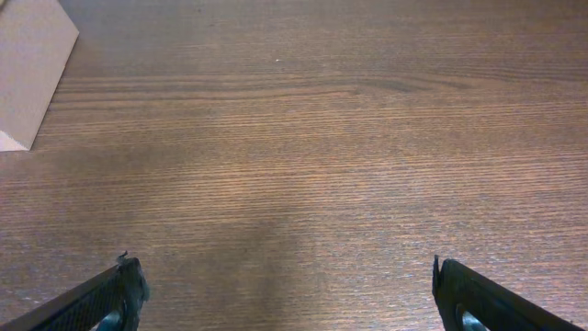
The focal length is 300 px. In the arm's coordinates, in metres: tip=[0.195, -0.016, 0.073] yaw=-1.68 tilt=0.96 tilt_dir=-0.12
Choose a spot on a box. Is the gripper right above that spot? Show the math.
Box: at (38, 28)
Spot straight below the gripper: (288, 303)
Gap right in the image ≈ -0.198 m
Gap up in the image ≈ 0.189 m
Image right, in the arm's axes = (cos(yaw), sin(yaw)) = (cos(-1.68), sin(-1.68)) = (-0.109, -0.994)
Image up, in the arm's axes = (-sin(yaw), cos(yaw)) = (0.994, -0.109)
Move = gap right × image right + gap up × image up = -0.198 × (-0.109, -0.994) + 0.189 × (0.994, -0.109) = (0.209, 0.176) m
Target = tip + move = (0.195, -0.016) + (0.209, 0.176) = (0.404, 0.160) m
Distance to move = √(0.209² + 0.176²) = 0.273 m
Lined up (within 0.02 m)? 0.273 ≥ 0.02, so no
